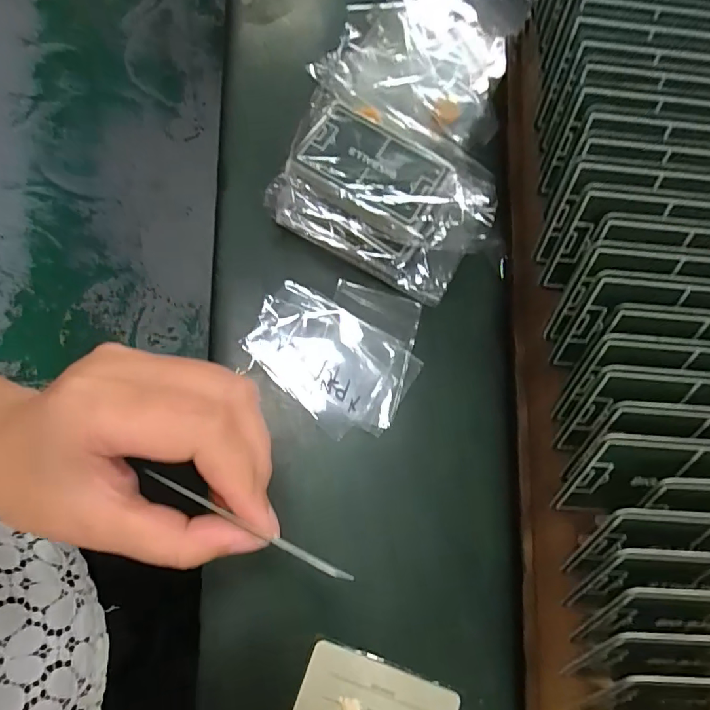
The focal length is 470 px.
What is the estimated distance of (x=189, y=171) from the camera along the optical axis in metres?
1.238

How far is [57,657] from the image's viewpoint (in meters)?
0.283

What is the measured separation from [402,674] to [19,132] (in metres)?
1.490

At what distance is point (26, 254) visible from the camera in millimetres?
1067

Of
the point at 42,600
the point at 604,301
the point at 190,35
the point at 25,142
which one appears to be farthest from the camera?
the point at 190,35

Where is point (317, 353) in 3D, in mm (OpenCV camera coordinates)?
(-26, 1, 295)

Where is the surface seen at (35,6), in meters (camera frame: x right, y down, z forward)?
(-0.878, -0.937, 1.300)

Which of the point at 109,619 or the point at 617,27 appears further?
the point at 109,619

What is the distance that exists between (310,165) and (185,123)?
3.806ft

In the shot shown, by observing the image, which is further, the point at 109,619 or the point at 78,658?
the point at 109,619

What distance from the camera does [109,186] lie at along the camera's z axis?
1.224 m

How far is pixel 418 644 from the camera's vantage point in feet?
0.836

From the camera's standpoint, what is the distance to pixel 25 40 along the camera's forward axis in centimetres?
127.4

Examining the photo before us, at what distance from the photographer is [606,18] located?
0.257 metres

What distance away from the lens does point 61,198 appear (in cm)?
113.8

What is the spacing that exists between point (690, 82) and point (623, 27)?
42mm

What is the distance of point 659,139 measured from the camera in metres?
0.242

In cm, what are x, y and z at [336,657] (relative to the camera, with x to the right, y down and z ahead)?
(-1.1, 16.8, 24.3)

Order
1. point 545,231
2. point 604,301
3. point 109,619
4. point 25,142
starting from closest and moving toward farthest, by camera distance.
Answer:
1. point 604,301
2. point 545,231
3. point 109,619
4. point 25,142

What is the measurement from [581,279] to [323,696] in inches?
9.84

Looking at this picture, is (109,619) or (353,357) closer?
(353,357)

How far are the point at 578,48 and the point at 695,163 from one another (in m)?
0.080
